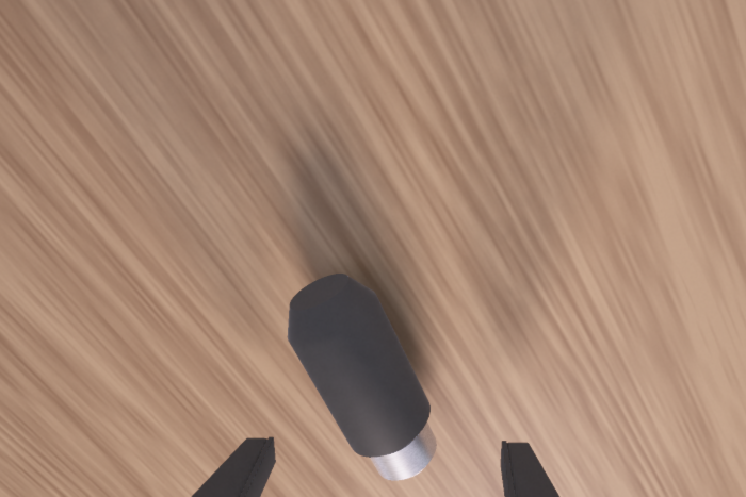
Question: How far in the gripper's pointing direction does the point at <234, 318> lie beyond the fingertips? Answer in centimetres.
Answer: Around 1.1 centimetres

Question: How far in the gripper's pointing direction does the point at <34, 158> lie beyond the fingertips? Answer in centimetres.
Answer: Around 0.7 centimetres

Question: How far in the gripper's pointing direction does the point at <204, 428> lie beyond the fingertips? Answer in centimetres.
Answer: Around 1.7 centimetres

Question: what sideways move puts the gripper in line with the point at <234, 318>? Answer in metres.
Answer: 0.040 metres to the left

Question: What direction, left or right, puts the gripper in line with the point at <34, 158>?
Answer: Left

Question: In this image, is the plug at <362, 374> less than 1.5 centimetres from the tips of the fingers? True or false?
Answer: False

